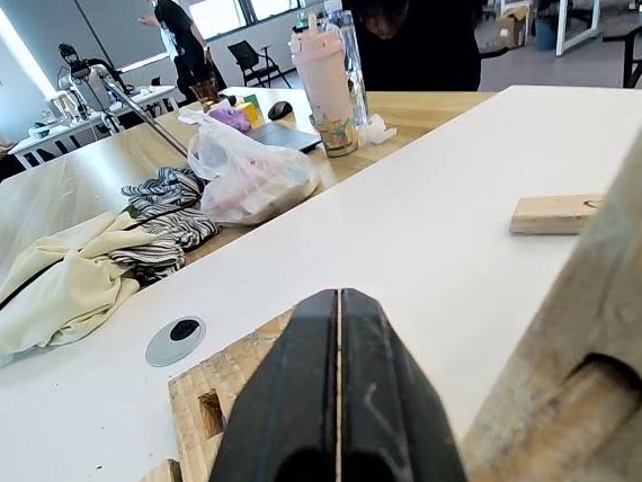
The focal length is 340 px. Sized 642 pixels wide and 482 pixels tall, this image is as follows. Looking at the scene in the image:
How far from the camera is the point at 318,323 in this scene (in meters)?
0.074

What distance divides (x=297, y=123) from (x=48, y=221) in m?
0.501

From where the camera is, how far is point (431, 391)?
62mm

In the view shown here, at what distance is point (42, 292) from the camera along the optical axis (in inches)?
13.61

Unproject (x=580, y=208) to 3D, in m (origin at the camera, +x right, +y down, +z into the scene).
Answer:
(0.201, -0.025, 0.261)

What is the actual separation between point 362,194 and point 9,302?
0.389 metres

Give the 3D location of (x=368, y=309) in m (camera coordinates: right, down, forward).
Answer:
(0.011, 0.016, 0.079)

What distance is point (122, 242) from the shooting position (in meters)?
0.403

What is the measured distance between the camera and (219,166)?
489 millimetres

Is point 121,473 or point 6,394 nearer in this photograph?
point 121,473

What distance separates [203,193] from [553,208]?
42.1 cm

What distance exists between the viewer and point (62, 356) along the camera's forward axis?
0.987ft

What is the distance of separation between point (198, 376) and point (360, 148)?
433 millimetres

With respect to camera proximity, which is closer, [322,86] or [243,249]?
[243,249]

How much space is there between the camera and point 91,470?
0.209 metres

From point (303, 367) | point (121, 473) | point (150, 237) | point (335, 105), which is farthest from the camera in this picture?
point (335, 105)

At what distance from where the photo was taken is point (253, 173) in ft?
1.597

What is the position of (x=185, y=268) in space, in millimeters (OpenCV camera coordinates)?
(-142, 30, 359)

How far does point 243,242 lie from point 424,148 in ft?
0.833

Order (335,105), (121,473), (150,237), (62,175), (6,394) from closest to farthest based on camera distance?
1. (121,473)
2. (6,394)
3. (150,237)
4. (335,105)
5. (62,175)

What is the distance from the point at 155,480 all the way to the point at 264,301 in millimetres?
144

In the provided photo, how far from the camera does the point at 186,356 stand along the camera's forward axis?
265mm

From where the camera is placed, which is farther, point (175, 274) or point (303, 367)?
point (175, 274)
